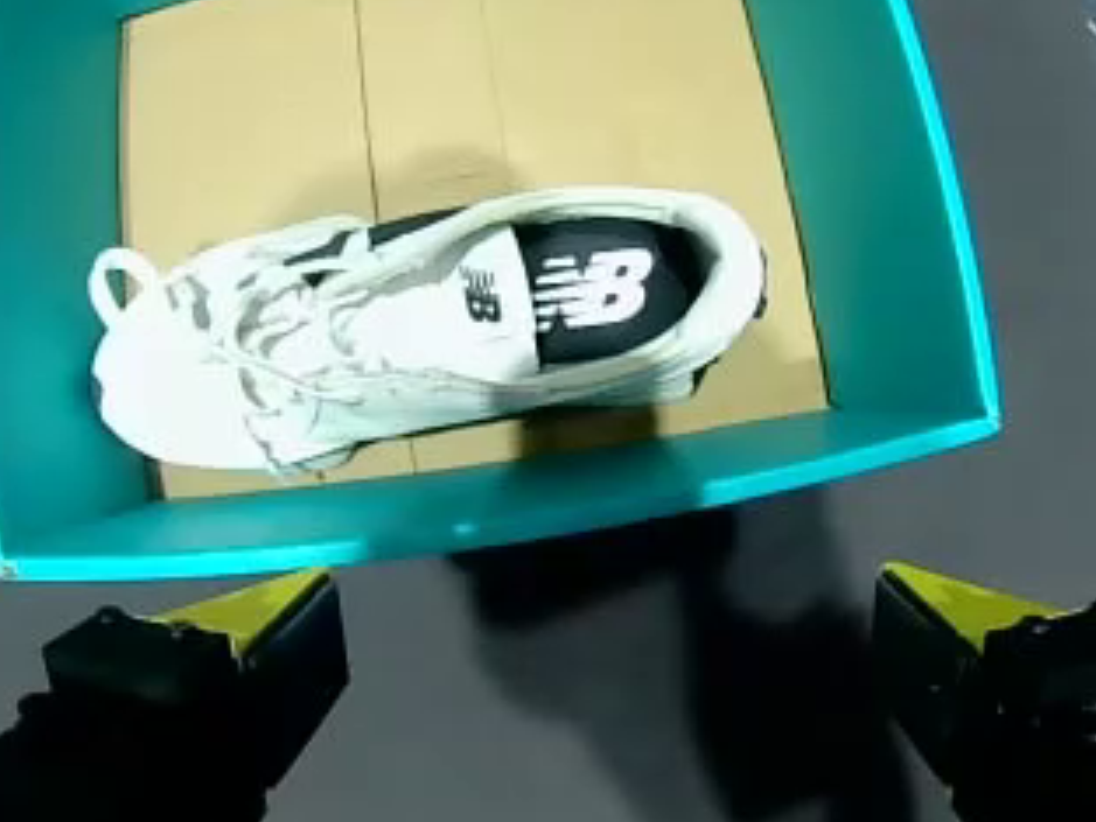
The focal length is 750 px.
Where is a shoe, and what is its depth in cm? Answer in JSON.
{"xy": [292, 348], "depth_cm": 26.2}
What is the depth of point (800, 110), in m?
0.348
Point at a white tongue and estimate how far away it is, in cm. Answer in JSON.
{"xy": [456, 323], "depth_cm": 25.8}
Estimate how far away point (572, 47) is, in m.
0.371
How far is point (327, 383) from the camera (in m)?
0.258
